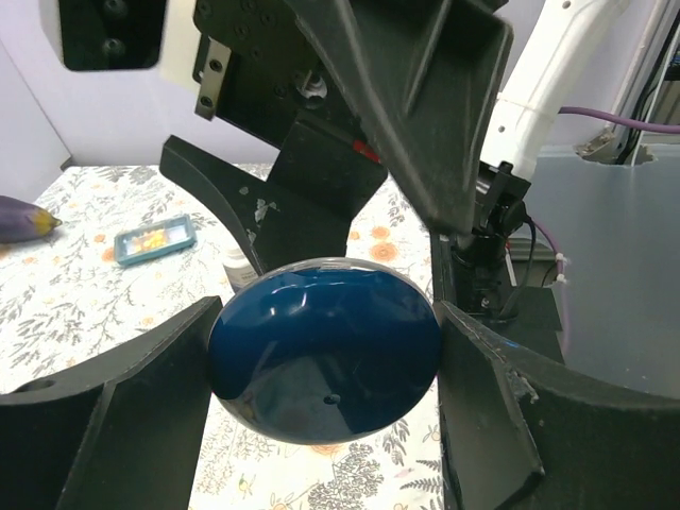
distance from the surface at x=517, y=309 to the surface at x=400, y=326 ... 42.3 centimeters
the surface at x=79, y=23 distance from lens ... 16.2 centimeters
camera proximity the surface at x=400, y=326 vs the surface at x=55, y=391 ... The surface at x=55, y=391
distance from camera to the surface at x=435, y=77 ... 12.5 centimeters
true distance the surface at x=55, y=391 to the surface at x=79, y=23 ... 15.8 centimeters
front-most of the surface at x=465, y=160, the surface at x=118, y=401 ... The surface at x=118, y=401
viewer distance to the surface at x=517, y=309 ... 48.3 centimeters
